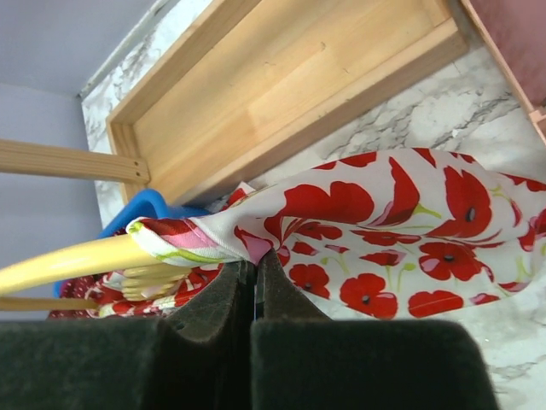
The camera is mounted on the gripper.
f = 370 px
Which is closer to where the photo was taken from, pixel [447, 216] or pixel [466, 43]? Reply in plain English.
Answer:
Closer: pixel [447, 216]
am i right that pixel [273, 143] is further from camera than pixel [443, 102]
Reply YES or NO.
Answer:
YES.
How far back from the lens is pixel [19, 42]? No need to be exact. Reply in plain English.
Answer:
That's 0.70 m.
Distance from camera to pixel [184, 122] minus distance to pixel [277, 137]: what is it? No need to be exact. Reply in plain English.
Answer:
Depth difference is 0.18 m.
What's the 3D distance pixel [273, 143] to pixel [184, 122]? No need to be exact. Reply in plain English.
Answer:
Roughly 0.24 m.
